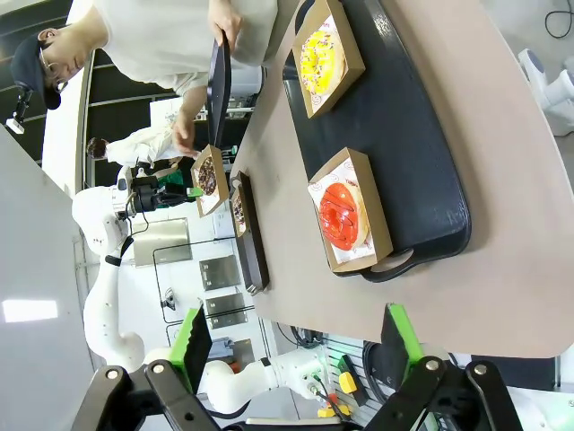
How far would I have to move to get from the surface at (x=91, y=322) to the surface at (x=100, y=99) in a straight line? No need to be exact.
Answer:
4.6 m
For the surface at (x=40, y=160) and the surface at (x=100, y=99), whose distance to the camera is larger?
Answer:
The surface at (x=100, y=99)
I'm trying to tell which is farther from the camera, the surface at (x=91, y=322) or the surface at (x=77, y=373).
Answer:
The surface at (x=77, y=373)
What depth would a depth sensor at the camera report for the surface at (x=419, y=119)? No need to be exact.
Answer:
0.3 m
